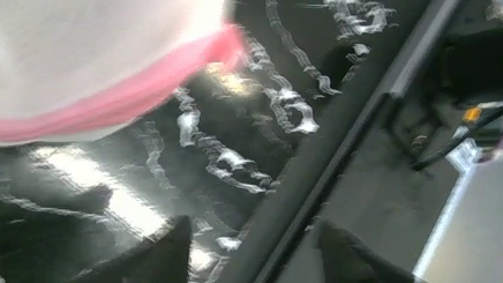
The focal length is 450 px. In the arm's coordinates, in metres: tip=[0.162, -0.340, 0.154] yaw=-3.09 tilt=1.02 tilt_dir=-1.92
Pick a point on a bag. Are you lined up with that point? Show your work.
Bag: pixel (42, 4)
Where the gripper would land, going straight down: (132, 209)
Error right in the picture ≈ -0.067 m
Error up in the picture ≈ 0.058 m
Picture right, in the arm's axes = (cos(yaw), sin(yaw)) = (cos(-3.09), sin(-3.09)) = (-0.999, -0.052)
Picture up, in the arm's axes = (-sin(yaw), cos(yaw)) = (0.052, -0.999)
Move = error right · picture right + error up · picture up = -0.067 · (-0.999, -0.052) + 0.058 · (0.052, -0.999) = (0.070, -0.054) m
Goal = tip + move = (0.162, -0.340) + (0.070, -0.054) = (0.232, -0.394) m
Length of the move = √(0.070² + (-0.054)²) = 0.088 m
Lined up (within 0.02 m)? 0.088 ≥ 0.02, so no
